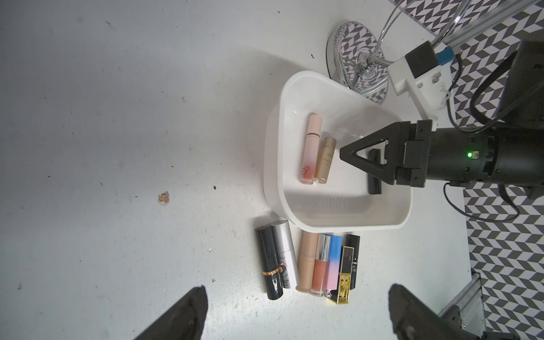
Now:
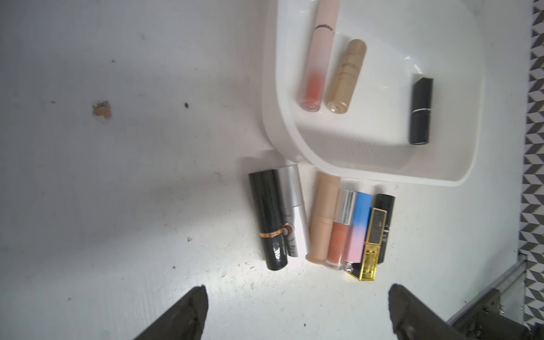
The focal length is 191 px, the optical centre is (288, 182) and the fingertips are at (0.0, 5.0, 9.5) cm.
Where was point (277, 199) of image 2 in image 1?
[275, 246]
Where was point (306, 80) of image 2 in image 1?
[303, 169]
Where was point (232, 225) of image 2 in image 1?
[242, 267]
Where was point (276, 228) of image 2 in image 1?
[274, 268]
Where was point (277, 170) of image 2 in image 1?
[274, 226]
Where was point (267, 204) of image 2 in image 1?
[268, 251]
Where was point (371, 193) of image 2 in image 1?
[341, 235]
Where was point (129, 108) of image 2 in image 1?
[179, 194]
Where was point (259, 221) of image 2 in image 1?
[262, 263]
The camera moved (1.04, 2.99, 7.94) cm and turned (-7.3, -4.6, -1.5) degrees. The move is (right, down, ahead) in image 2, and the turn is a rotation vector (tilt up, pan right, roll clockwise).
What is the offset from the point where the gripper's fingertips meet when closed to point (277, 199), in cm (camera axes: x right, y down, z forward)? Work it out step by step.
In image 1: (275, 246)
Lens distortion: small, but non-square pixels can throw off triangulation
Depth ≈ 16.7 cm
Right of the camera = (x - centre x) × depth / focal length = (277 - 288) × 16.7 / 191 = -1.0 cm
Down from the camera = (y - centre y) × depth / focal length = (199 - 182) × 16.7 / 191 = 1.5 cm
From the fingertips = (right, down, depth) - fingertips = (-1.0, 1.5, 16.7) - (0.0, 5.0, 9.5) = (-1.0, -3.5, 7.2) cm
Is that point where the fingertips would close? no
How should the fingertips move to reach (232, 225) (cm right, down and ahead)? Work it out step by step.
In image 1: (242, 267)
Lens distortion: small
Corrected for the turn = (242, 267) rotated by (7.3, 4.6, 1.5) degrees = (258, 237)
Disparity in x = 258 - 232 = 26 px
Pixels from centre = 258 - 288 = -30 px
Depth = (focal length × move right - pixels from centre × move ahead) / disparity = (191 × 1.04 - (-30) × 7.94) / 26 = (198.64 - (-238.2)) / 26 = 436.84 / 26 = 16.8 cm
Right of the camera ≈ -5.0 cm
Down from the camera ≈ 3.5 cm
From the fingertips = (right, down, depth) - fingertips = (-5.0, 3.5, 16.8) - (0.0, 5.0, 9.5) = (-5.0, -1.5, 7.3) cm
Is that point where the fingertips would close? no
